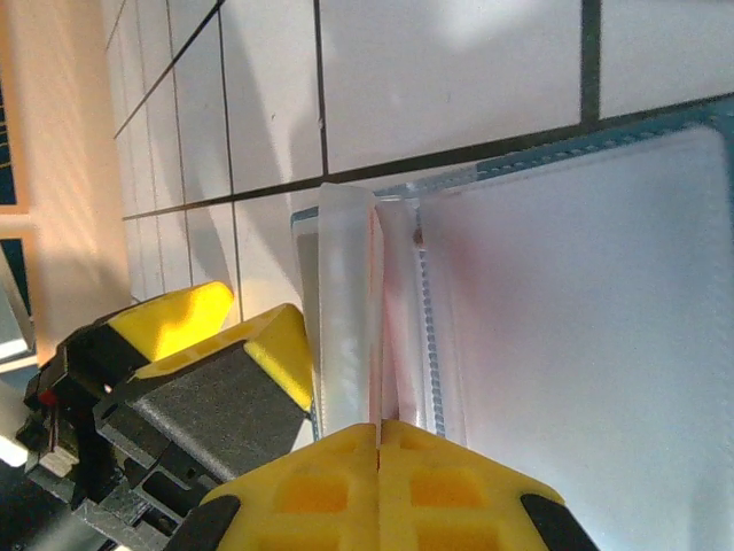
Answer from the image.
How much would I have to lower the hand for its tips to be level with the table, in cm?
3.6

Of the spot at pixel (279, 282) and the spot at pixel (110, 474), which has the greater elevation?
spot at pixel (110, 474)

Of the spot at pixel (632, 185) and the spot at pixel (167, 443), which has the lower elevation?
spot at pixel (632, 185)

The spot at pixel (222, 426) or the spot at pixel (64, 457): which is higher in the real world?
spot at pixel (64, 457)

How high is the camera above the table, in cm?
8.8

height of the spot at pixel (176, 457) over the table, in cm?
6.1

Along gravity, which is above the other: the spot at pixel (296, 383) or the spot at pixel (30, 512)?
spot at pixel (30, 512)

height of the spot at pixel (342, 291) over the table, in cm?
1.5

